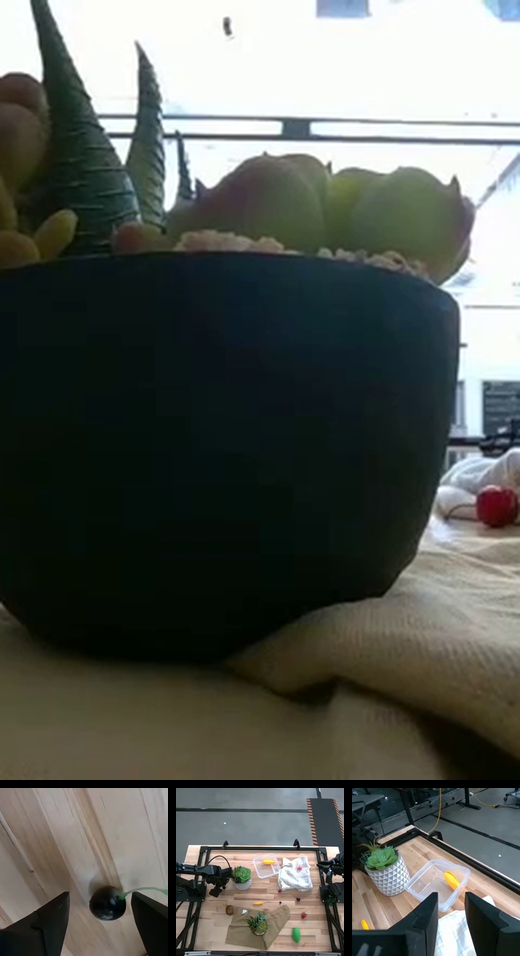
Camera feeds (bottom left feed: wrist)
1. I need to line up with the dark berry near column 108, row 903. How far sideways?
Right by 0.2 centimeters
